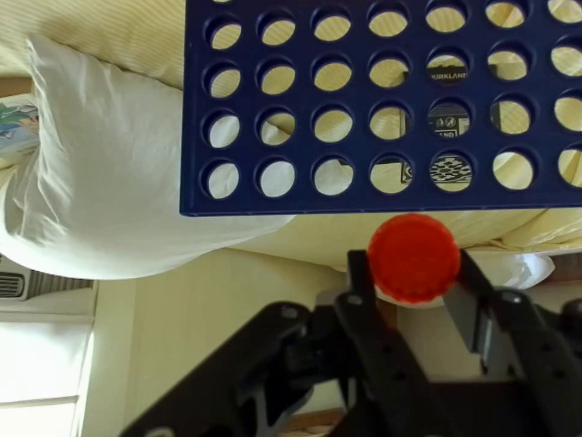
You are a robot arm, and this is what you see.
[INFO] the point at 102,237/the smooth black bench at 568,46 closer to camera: no smooth black bench in view
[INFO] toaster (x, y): not in this picture
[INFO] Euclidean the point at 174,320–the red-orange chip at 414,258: 1.451 metres
